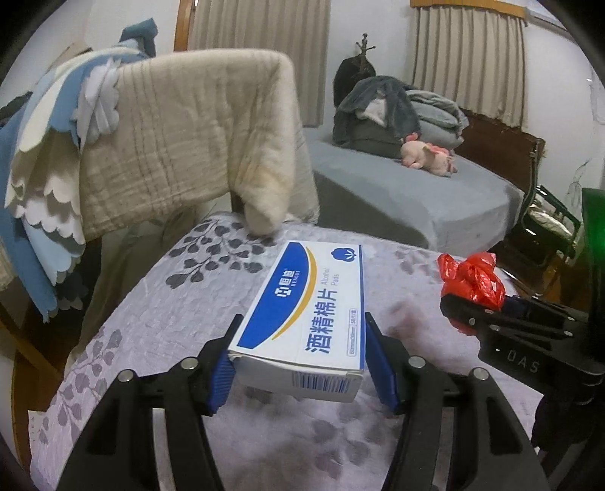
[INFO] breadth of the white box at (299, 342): 5.4 cm
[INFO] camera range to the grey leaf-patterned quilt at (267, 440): 13.6 cm
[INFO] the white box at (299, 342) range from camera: 9.0 cm
